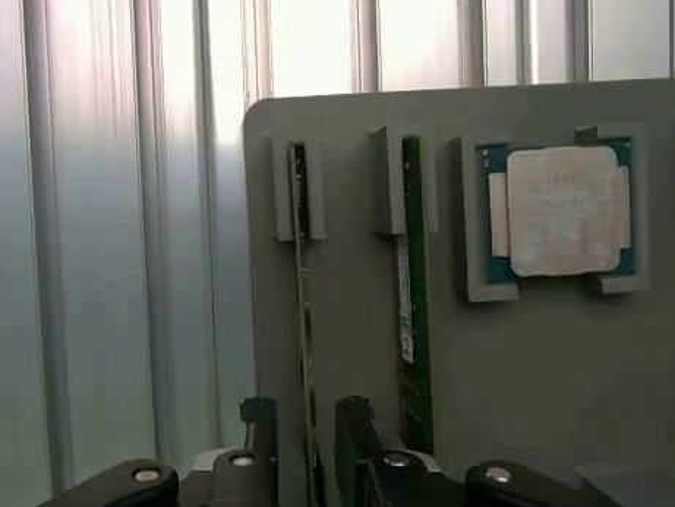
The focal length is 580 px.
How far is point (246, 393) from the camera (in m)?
0.21
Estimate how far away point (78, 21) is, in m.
0.21
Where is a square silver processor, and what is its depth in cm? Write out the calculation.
Pixel: (567, 216)
Edges: (566, 146), (570, 274)
Size in pixels = √((570 - 566)² + (274 - 146)²) = 128 px
Physical size ≈ 4.3 cm
Depth = focal length · physical size / size in pixels = 580 · 4.3 / 128 = 19.5 cm
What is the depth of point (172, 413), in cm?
21.5
